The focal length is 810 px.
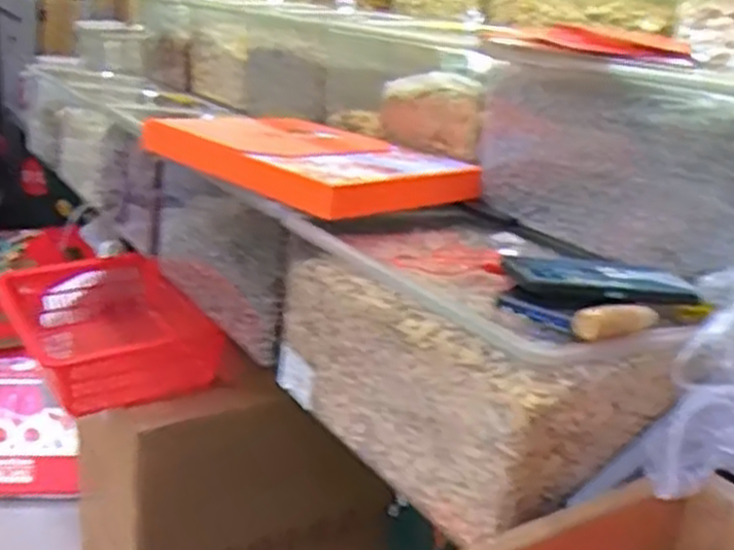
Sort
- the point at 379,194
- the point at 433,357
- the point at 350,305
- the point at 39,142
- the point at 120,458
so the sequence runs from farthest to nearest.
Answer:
the point at 39,142 → the point at 120,458 → the point at 379,194 → the point at 350,305 → the point at 433,357

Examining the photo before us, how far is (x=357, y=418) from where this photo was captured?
2.534ft

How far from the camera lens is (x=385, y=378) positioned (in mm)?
747

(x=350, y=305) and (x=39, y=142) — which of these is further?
(x=39, y=142)

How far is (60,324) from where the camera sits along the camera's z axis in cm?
142.0

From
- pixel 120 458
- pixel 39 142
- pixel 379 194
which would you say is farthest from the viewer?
pixel 39 142

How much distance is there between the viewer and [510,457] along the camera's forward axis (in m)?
0.617

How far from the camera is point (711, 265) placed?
719mm

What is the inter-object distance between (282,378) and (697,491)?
17.07 inches

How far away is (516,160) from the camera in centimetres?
91.9

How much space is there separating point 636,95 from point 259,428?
30.41 inches

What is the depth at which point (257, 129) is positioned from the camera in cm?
105.6

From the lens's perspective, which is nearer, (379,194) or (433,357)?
(433,357)

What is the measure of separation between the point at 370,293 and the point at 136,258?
0.797m

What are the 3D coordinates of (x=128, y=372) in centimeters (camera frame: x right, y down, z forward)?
(-34.5, 14.0, 117.2)

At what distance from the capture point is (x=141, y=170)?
155.3 centimetres

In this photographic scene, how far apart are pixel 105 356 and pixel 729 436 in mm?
824

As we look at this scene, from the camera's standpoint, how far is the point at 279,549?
135.0cm

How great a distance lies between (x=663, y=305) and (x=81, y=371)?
0.794 metres

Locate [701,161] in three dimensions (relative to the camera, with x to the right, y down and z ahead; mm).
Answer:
(301, -102, 738)

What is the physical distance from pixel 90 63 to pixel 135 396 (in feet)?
4.475

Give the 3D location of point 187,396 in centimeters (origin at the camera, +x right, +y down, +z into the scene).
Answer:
(-27.1, 18.3, 123.0)

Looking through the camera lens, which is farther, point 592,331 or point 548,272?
point 548,272
